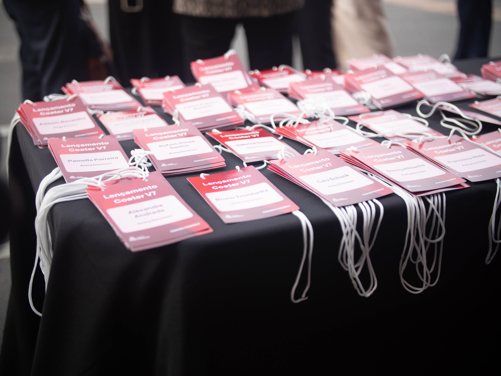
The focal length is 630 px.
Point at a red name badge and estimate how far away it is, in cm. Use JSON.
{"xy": [147, 212], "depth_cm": 60.0}
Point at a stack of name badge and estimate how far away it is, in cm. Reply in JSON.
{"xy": [405, 169], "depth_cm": 69.9}
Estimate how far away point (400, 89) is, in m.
0.941
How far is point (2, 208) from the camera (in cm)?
47.1
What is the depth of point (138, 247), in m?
0.560
